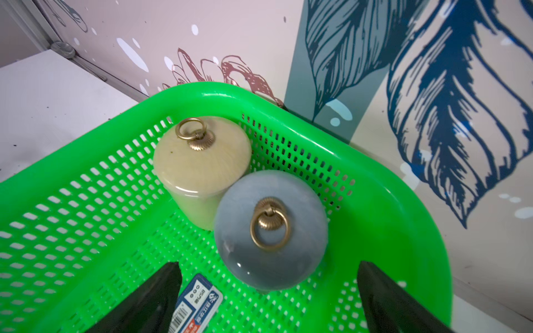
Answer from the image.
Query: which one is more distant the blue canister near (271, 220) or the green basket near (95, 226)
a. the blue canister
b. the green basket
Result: b. the green basket
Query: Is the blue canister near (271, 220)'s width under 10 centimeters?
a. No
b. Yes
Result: b. Yes
